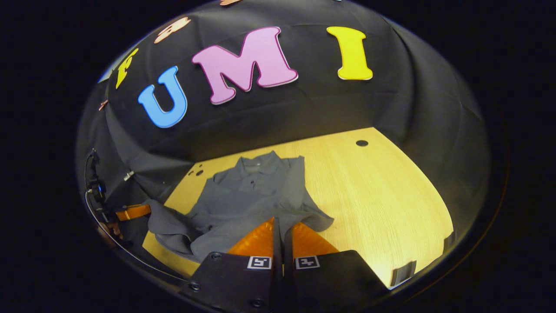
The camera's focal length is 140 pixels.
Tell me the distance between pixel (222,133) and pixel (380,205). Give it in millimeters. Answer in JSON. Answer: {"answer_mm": 690}
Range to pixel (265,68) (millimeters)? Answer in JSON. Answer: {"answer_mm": 387}
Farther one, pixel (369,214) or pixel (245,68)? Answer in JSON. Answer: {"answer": "pixel (245,68)"}
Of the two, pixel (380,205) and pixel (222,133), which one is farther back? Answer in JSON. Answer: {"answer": "pixel (222,133)"}
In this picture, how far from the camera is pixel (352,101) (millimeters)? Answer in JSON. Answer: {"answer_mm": 491}
